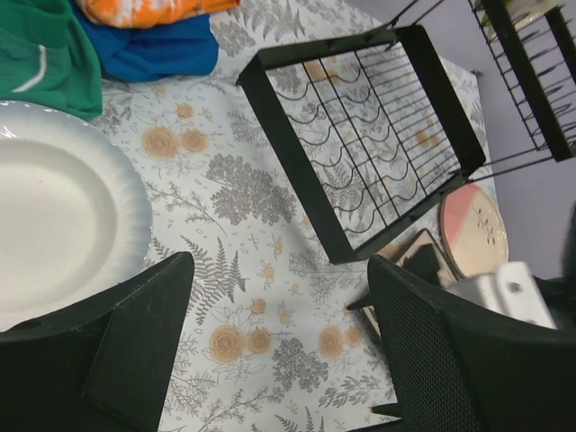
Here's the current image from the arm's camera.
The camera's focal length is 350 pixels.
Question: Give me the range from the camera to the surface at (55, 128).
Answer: I'd say 0.314 m.

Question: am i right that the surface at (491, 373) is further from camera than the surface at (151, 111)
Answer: No

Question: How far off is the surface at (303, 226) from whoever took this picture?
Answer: About 0.480 m.

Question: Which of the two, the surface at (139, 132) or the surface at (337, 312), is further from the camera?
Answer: It would be the surface at (337, 312).

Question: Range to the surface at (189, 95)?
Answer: 0.433 m or so.

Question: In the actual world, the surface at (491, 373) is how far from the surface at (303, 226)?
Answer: About 0.420 m apart.

